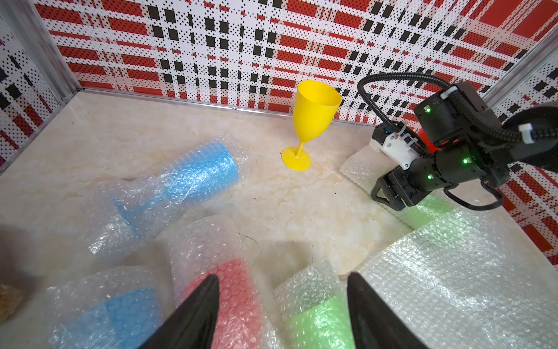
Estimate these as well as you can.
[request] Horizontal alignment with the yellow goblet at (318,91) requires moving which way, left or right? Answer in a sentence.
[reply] To grasp the yellow goblet at (318,91), the jaws have to slide right.
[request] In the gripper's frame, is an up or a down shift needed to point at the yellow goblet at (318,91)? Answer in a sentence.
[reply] For pointing at the yellow goblet at (318,91), the required vertical shift in the gripper's own frame is up.
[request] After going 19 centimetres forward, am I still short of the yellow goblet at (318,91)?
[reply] yep
